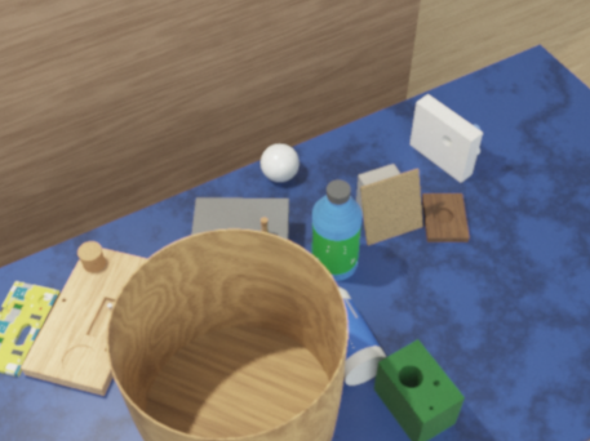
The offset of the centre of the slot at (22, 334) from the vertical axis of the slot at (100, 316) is 103 mm.
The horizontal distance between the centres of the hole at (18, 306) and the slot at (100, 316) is 118 mm.
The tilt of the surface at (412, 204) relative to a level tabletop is 68°.
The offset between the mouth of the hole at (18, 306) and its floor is 4 mm.
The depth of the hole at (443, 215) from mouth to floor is 7 mm.
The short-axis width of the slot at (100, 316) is 16 mm.
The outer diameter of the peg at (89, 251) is 31 mm.
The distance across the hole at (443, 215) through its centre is 30 mm.
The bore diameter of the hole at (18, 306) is 32 mm.
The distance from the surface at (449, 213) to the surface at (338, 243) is 222 mm.
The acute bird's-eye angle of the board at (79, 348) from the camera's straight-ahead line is 16°.
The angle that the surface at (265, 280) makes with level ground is 89°.
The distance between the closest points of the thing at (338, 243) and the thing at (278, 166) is 119 mm.
